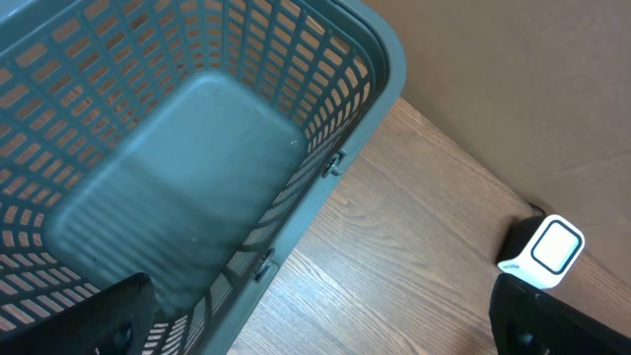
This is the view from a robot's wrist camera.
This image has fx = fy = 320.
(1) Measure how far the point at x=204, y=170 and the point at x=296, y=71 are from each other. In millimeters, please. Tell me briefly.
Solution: That's roughly 208 mm.
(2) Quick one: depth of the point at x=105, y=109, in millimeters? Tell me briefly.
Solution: Around 401 mm.
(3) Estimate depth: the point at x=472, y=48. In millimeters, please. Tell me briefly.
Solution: Roughly 512 mm.
